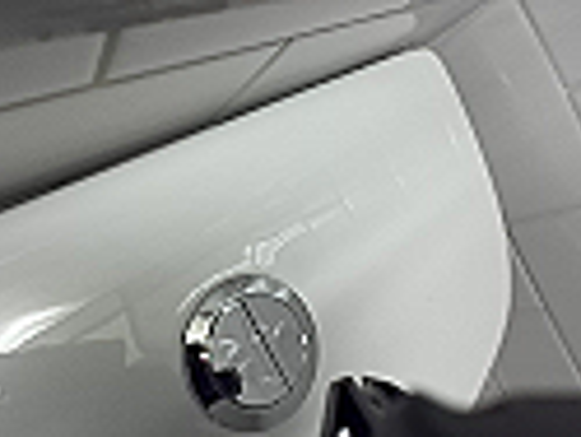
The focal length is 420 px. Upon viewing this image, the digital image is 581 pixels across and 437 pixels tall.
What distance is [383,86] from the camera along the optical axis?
30.8 cm

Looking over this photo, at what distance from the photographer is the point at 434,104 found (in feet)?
1.089

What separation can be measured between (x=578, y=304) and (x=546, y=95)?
0.176 m

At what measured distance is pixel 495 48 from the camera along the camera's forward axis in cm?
33.3

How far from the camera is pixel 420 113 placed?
32.3 cm

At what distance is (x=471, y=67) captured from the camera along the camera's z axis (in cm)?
34.9

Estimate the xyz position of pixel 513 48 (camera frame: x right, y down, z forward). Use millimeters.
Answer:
(169, -129, 326)

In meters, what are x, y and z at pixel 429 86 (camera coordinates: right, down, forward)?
(0.108, -0.103, 0.332)

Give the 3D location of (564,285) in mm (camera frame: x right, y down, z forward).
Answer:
(233, 58, 361)

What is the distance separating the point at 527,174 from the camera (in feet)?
1.152

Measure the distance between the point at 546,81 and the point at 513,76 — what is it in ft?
0.075

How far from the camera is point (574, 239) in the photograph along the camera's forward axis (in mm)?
345

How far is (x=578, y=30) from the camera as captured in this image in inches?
11.68

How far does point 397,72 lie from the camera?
31.9cm

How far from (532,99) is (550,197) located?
8.0cm
